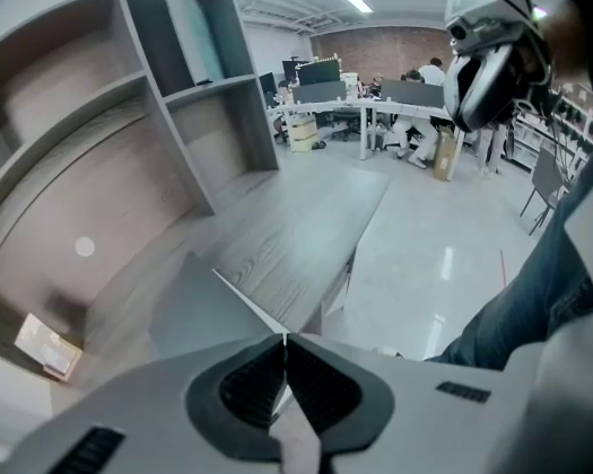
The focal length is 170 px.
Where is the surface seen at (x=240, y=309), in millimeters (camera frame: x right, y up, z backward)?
(-76, -98, -208)

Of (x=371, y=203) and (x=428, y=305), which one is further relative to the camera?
(x=428, y=305)

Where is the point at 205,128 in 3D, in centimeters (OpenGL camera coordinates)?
(-25.6, 32.1, -41.1)

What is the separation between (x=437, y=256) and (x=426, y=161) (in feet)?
6.303

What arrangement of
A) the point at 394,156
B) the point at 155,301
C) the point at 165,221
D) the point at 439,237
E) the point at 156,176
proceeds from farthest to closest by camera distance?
1. the point at 394,156
2. the point at 439,237
3. the point at 165,221
4. the point at 156,176
5. the point at 155,301

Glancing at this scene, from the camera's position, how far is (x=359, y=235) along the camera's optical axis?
0.287 meters

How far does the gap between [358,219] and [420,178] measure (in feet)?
7.019

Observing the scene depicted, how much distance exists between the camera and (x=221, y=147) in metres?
0.477

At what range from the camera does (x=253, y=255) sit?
284mm

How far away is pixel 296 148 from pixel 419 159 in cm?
196.3

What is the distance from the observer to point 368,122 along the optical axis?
2544 millimetres

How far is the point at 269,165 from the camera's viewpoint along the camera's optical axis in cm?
53.8

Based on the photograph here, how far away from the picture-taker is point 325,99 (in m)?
2.005

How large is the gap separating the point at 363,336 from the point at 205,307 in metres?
0.832

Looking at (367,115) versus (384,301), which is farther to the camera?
(367,115)

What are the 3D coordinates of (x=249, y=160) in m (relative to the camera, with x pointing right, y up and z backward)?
(-0.163, 0.272, -0.565)

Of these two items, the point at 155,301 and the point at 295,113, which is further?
the point at 295,113

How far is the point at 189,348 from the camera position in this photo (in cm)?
17.3

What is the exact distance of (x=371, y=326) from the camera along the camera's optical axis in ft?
2.596

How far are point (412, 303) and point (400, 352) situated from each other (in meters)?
0.298

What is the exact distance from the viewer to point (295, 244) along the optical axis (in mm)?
289

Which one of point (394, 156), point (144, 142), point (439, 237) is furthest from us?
point (394, 156)

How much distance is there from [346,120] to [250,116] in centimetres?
348.0
